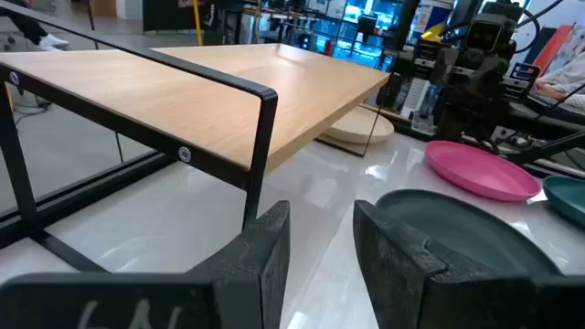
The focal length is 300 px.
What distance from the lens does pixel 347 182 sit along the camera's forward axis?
1.438 feet

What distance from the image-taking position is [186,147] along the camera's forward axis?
137 mm

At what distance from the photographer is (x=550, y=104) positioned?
0.873m

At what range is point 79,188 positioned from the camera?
0.966ft

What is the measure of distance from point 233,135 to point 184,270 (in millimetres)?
158

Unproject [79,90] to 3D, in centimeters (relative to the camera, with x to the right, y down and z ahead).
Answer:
(-12.0, -4.2, 16.2)

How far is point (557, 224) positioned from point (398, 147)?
277 millimetres

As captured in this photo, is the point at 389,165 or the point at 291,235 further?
the point at 389,165

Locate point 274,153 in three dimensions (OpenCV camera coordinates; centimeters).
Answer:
(-1.0, -0.7, 14.8)

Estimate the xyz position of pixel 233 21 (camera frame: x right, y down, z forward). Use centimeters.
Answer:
(-82.9, -196.8, 397.1)

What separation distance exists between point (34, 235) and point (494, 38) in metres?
0.626

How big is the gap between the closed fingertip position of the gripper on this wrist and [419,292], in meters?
0.052

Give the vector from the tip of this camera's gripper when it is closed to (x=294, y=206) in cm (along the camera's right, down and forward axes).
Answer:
(-1.0, 2.9, 25.2)

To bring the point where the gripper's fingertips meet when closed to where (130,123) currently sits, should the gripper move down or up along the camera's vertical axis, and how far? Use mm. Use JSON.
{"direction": "up", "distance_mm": 41}

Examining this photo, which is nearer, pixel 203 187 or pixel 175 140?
pixel 175 140

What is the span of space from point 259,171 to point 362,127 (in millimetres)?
525

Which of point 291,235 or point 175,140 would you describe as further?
point 291,235

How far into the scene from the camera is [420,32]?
108.7 centimetres

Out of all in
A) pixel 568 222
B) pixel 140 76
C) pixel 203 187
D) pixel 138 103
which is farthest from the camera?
pixel 568 222

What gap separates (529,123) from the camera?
2.874 ft

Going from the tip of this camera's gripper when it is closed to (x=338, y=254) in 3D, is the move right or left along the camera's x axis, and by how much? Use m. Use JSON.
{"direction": "right", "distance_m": 0.035}

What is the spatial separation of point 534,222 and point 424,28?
87.1 centimetres

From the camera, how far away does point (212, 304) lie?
3.6cm

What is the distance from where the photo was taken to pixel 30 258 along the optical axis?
0.764 ft

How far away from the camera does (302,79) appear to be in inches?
12.09

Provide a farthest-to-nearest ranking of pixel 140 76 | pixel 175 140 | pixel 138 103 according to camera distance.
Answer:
pixel 140 76, pixel 138 103, pixel 175 140

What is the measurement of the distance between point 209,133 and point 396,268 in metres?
0.110
